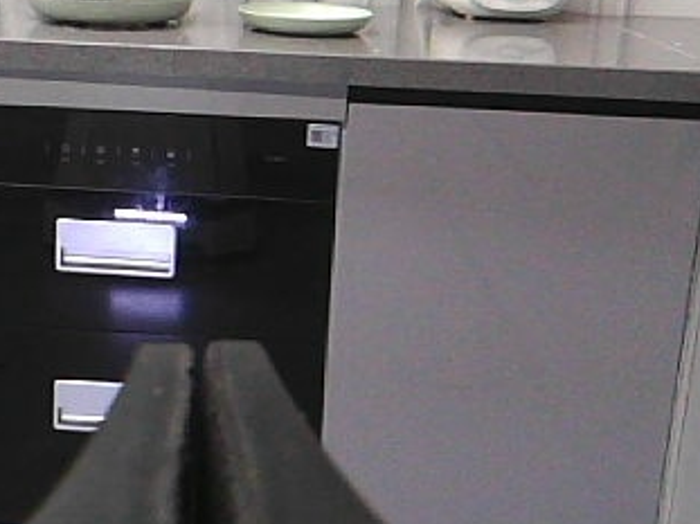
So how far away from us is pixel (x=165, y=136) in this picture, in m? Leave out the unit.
1.45

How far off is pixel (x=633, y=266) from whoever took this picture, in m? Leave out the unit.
1.55

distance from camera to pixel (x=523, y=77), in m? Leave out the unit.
1.44

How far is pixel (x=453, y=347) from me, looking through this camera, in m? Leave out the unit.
1.58

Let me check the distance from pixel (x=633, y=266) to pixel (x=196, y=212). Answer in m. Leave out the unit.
0.58

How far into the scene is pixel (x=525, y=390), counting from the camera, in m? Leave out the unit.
1.61

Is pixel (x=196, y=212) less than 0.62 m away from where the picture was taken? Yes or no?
no

